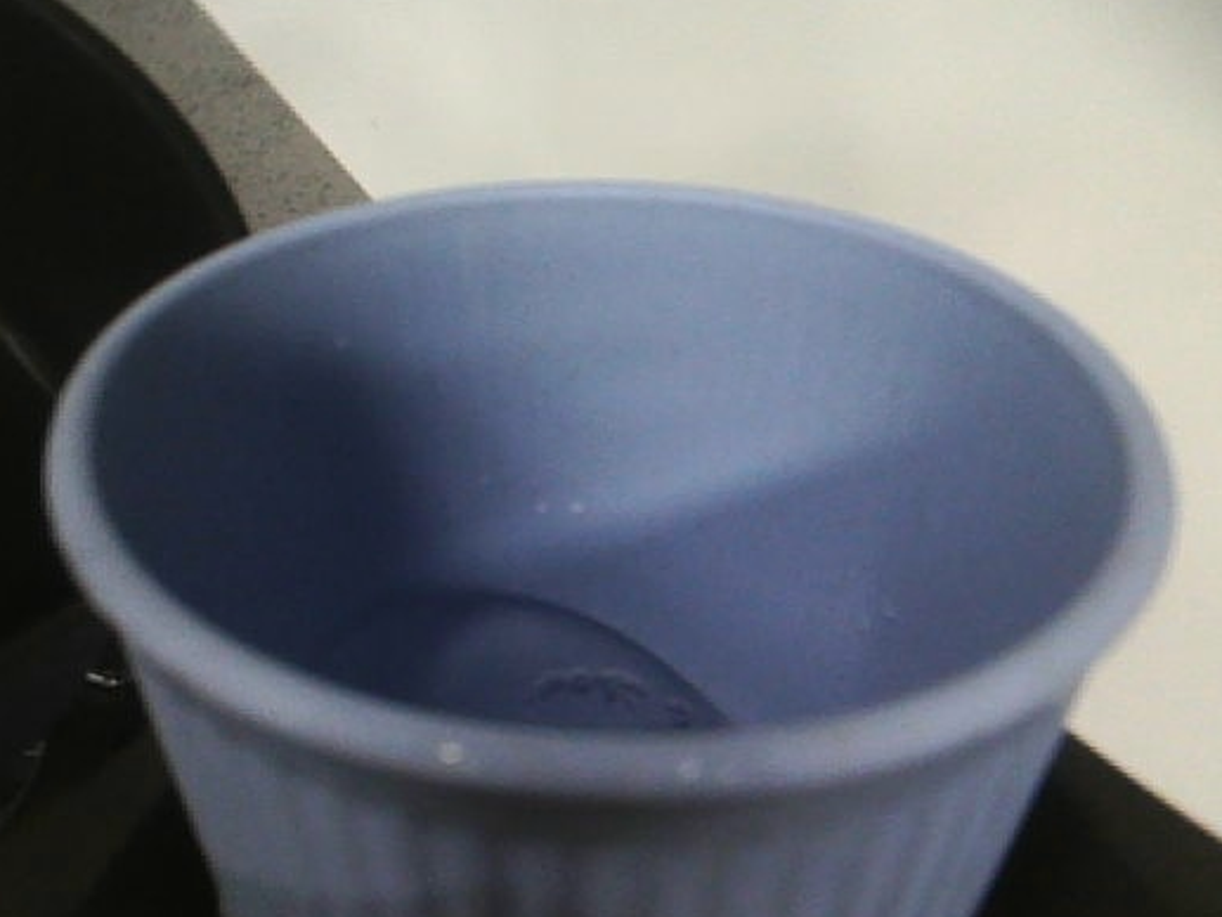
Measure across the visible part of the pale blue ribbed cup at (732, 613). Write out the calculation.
Real size ≈ 6.0 cm
Opposite edges: (98, 613), (1135, 613)
Size in pixels = 1135 - 98 = 1037 px
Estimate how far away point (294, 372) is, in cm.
10.8
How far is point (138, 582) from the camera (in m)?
0.067
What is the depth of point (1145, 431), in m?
0.084
